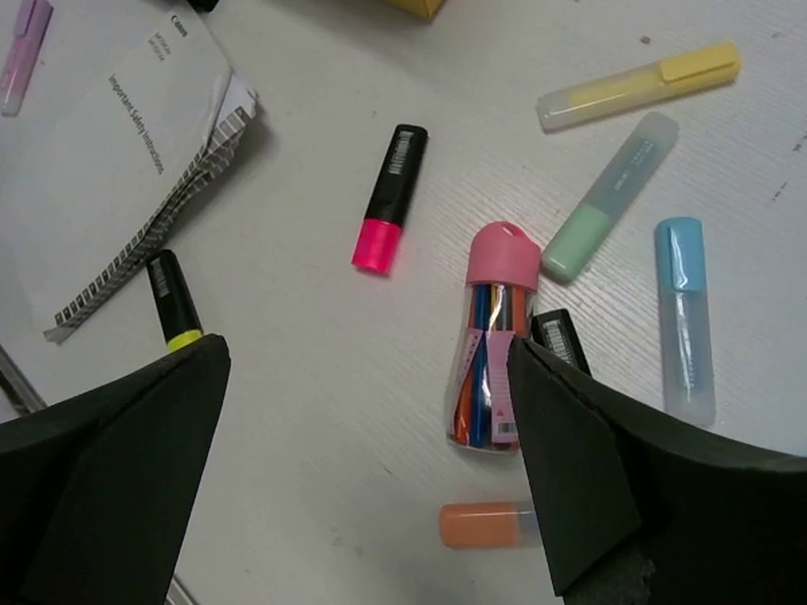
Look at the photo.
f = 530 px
State whether the yellow highlighter at column 709, row 67 appears left or right of the gripper.
Answer:
right
How far forward until the jaws are level with the yellow highlighter at column 709, row 67, in centimetres? No need to be exact.
Answer:
22
